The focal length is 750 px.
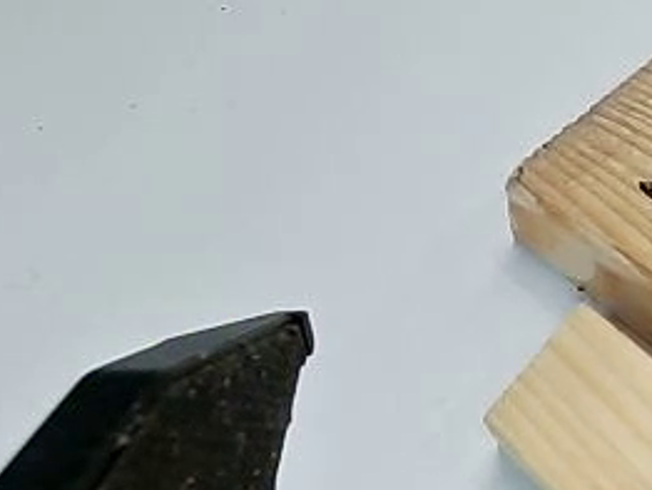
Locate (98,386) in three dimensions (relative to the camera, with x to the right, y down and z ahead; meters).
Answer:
(-0.019, 0.013, 0.074)

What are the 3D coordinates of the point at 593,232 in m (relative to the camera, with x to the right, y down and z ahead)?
(0.063, -0.003, 0.171)

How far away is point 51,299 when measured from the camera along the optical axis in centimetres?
27.4

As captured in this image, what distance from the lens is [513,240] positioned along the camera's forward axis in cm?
21.6

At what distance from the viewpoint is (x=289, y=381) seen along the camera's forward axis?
0.099 meters

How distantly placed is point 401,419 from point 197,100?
0.568 feet

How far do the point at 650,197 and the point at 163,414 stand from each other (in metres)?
0.138

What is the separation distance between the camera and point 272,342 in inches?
3.72

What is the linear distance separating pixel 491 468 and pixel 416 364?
38 millimetres

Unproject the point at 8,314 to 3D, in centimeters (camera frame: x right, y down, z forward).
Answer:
(-9.9, 2.3, 27.7)

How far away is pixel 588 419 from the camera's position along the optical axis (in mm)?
146

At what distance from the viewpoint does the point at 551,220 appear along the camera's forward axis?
181mm

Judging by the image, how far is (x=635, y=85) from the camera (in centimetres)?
19.7

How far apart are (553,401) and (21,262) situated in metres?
0.205

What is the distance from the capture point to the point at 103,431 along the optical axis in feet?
0.225

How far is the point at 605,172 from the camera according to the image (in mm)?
181
